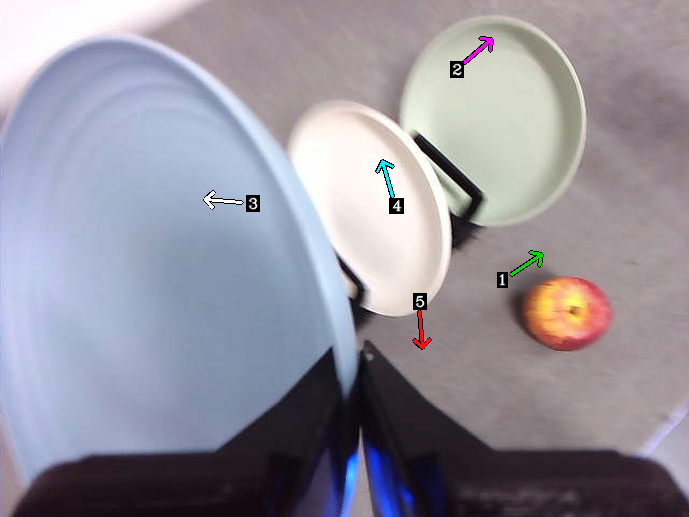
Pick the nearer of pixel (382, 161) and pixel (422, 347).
pixel (382, 161)
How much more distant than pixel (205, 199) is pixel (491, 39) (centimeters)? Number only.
31.7
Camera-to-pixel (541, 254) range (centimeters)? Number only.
54.7
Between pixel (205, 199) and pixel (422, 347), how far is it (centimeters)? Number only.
39.0
